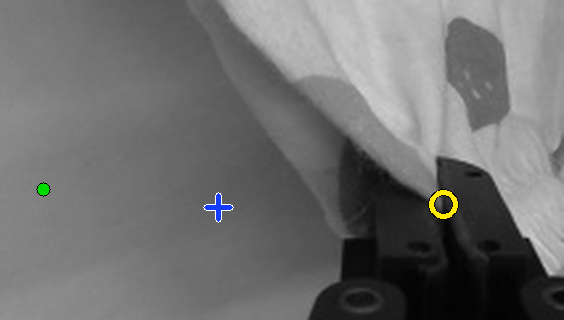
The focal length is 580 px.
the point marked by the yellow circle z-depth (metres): 0.094
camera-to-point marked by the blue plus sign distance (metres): 0.161
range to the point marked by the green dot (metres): 0.147
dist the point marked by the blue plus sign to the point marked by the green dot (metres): 0.042
